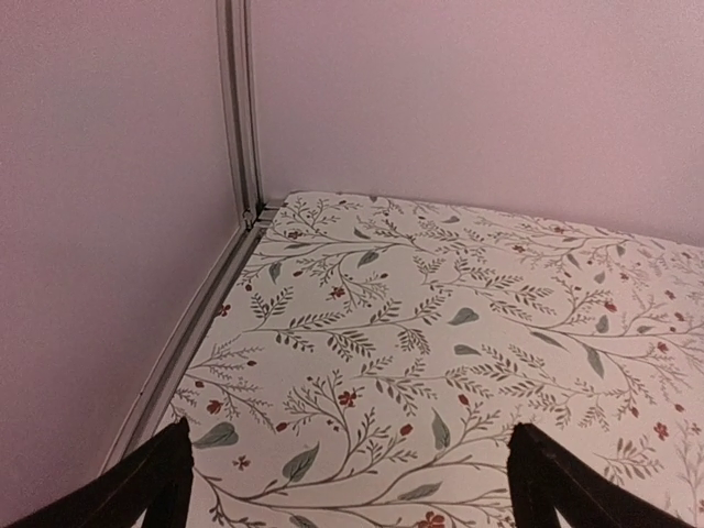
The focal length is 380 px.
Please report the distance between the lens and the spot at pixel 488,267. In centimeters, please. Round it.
38

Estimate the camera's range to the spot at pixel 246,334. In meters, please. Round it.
0.30

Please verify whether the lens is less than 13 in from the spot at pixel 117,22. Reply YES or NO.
YES

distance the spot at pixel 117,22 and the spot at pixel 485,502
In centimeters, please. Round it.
42

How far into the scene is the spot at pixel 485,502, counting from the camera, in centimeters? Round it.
19

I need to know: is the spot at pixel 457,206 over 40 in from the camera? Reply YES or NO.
NO

